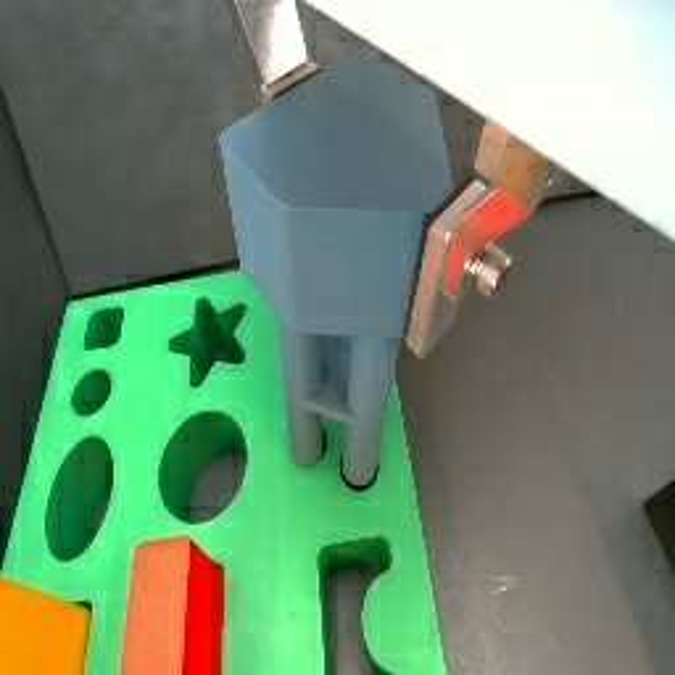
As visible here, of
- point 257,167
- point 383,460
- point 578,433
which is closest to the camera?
point 257,167

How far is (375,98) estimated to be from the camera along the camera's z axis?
0.158 m

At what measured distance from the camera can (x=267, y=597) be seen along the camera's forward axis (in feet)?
0.689

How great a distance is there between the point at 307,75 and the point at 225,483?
0.208 m

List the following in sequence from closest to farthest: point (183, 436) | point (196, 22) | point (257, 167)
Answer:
1. point (257, 167)
2. point (183, 436)
3. point (196, 22)

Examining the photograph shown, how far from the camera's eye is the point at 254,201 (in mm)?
143

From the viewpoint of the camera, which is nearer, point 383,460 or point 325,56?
point 383,460

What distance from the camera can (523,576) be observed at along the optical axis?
0.250m

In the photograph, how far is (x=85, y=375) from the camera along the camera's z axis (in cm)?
27.8

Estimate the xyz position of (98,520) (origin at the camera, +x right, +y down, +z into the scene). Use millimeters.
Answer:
(-159, 93, 281)

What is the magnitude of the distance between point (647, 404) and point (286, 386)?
0.862 feet

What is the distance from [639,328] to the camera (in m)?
0.318

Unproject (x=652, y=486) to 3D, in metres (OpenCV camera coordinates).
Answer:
(0.211, 0.071, 0.267)

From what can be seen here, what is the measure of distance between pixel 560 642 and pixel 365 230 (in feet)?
0.722

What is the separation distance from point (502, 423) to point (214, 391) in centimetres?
20.0

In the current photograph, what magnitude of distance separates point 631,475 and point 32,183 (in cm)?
49.5

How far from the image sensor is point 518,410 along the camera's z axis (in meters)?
0.297

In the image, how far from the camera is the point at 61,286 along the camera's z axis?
362 mm

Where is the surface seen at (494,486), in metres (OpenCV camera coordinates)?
(0.110, 0.073, 0.275)

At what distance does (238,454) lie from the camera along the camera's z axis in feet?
0.961

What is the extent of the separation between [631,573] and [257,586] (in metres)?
0.222

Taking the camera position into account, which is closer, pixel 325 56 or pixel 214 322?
pixel 214 322

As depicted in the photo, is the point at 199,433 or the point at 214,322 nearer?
the point at 199,433
